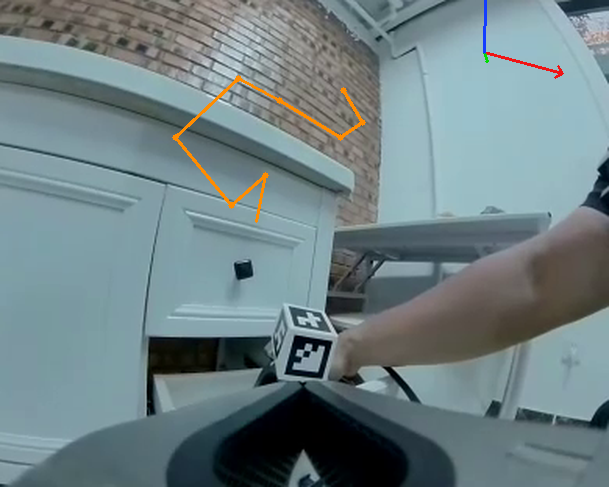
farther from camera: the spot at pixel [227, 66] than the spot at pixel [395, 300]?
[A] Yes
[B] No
B

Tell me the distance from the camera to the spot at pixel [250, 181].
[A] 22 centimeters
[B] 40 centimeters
B

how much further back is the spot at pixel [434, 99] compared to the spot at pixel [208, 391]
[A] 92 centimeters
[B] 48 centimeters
A

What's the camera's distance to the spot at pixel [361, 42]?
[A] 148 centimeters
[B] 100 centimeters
A

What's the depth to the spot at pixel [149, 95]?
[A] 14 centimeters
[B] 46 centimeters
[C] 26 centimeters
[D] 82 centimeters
C

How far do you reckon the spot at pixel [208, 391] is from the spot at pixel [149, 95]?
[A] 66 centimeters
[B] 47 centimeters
B

